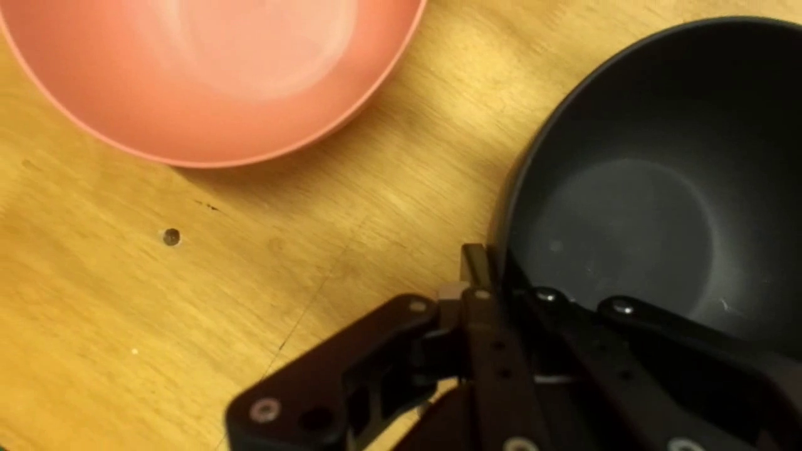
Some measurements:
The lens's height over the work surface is 9 inches.
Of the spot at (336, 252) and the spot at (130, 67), the spot at (130, 67) is higher.
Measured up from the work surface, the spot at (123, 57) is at 1 inch.
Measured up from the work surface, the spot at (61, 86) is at 2 inches.
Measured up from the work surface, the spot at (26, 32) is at 2 inches.
